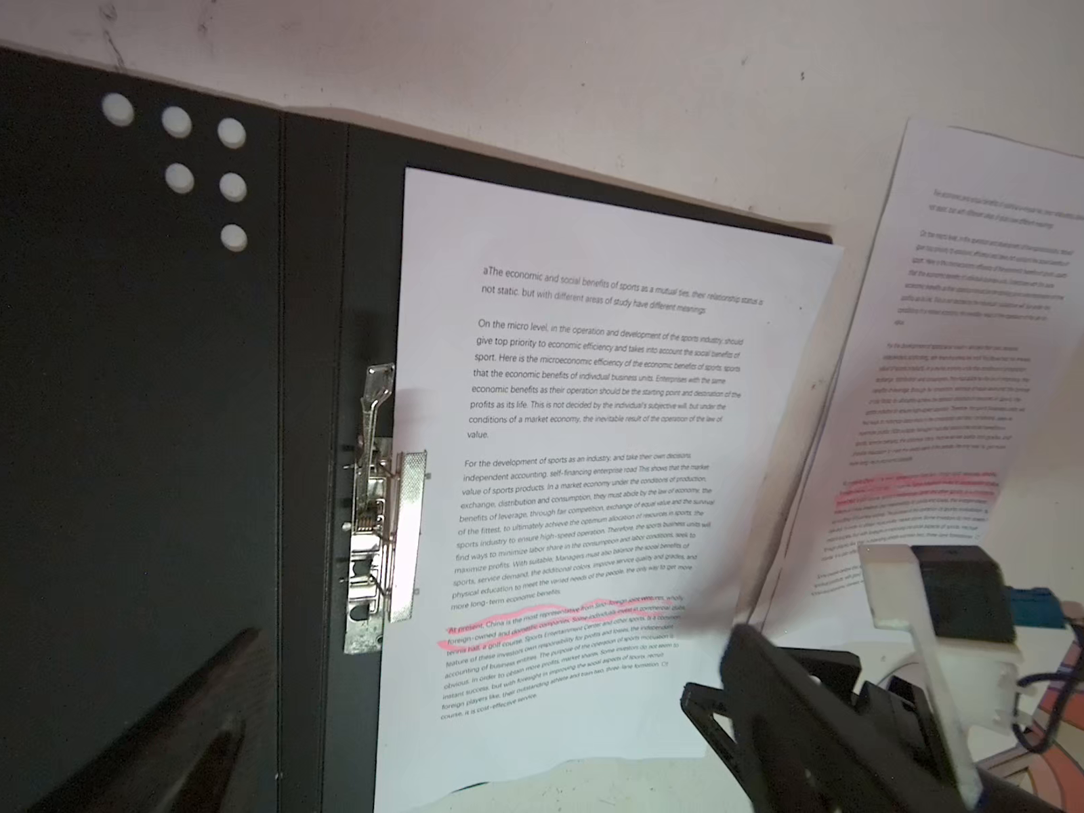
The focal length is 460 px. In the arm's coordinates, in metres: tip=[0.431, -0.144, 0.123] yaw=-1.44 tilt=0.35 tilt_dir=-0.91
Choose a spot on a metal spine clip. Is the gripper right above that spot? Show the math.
Metal spine clip: at (383, 523)
Where the gripper would land: (407, 458)
Gap right in the image ≈ -0.012 m
Gap up in the image ≈ -0.027 m
Image right, in the arm's axes = (cos(yaw), sin(yaw)) = (cos(-1.44), sin(-1.44)) = (0.130, -0.991)
Image up, in the arm's axes = (-sin(yaw), cos(yaw)) = (0.991, 0.130)
Move = gap right · image right + gap up · image up = -0.012 · (0.130, -0.991) + (-0.027) · (0.991, 0.130) = (-0.028, 0.008) m
Goal = tip + move = (0.431, -0.144) + (-0.028, 0.008) = (0.403, -0.136) m
Distance to move = √((-0.028)² + 0.008²) = 0.029 m
Lined up (within 0.02 m)? 0.029 ≥ 0.02, so no
